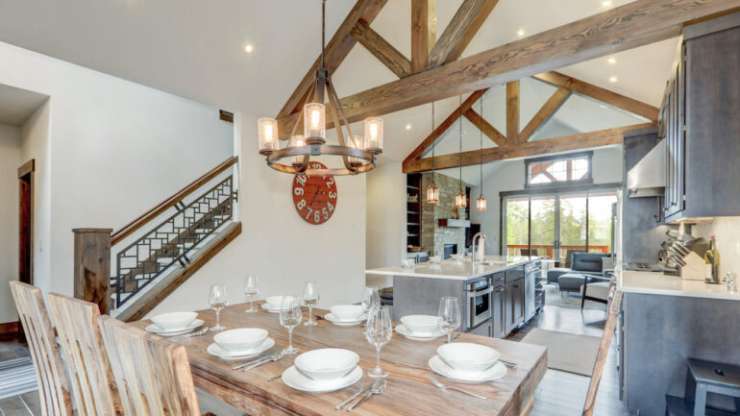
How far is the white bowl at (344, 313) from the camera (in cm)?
203.9
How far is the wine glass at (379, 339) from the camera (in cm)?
127.7
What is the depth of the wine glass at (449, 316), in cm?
148.0
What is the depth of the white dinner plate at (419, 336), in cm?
172.8
